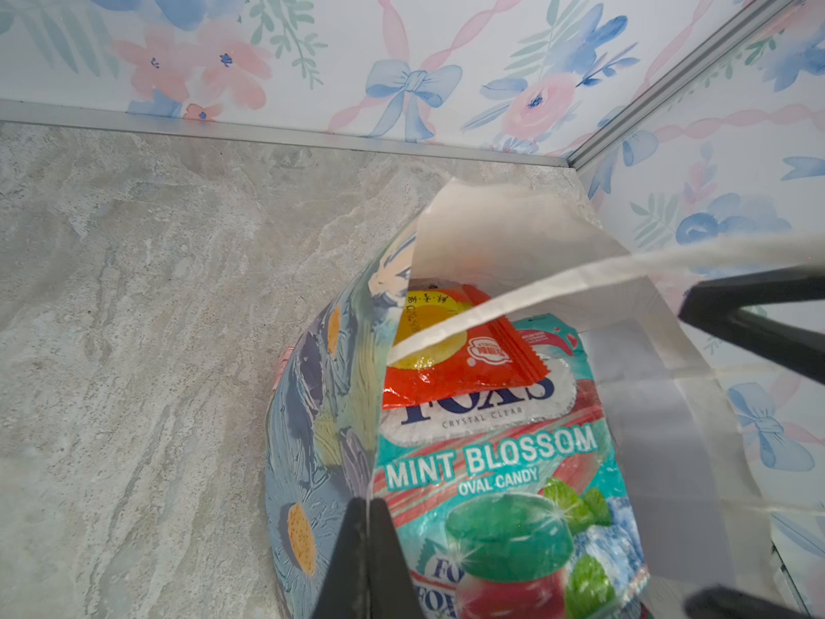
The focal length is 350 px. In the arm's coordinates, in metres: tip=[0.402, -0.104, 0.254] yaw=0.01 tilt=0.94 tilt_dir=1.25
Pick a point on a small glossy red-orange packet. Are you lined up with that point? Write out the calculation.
Small glossy red-orange packet: pixel (463, 369)
Going straight down, the gripper lands at: (255, 491)
Error right in the image ~ 0.063 m
Error up in the image ~ 0.052 m
Image right, in the arm's axes = (cos(yaw), sin(yaw)) = (cos(0.01), sin(0.01)) = (1.000, 0.010)
Image up, in the arm's axes = (-sin(yaw), cos(yaw)) = (-0.010, 1.000)
Move = error right * image right + error up * image up = 0.063 * (1.000, 0.010) + 0.052 * (-0.010, 1.000) = (0.062, 0.053) m
Target = tip + move = (0.402, -0.104) + (0.062, 0.053) = (0.464, -0.051) m
Distance to move = sqrt(0.062**2 + 0.053**2) = 0.082 m
Lined up (within 0.02 m)? 0.082 >= 0.02, so no
